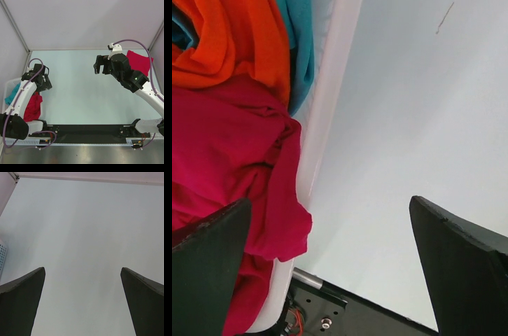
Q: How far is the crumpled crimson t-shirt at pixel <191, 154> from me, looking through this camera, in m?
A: Approx. 0.164 metres.
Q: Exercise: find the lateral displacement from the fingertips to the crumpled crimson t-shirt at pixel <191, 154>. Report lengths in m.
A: 0.084 metres left.
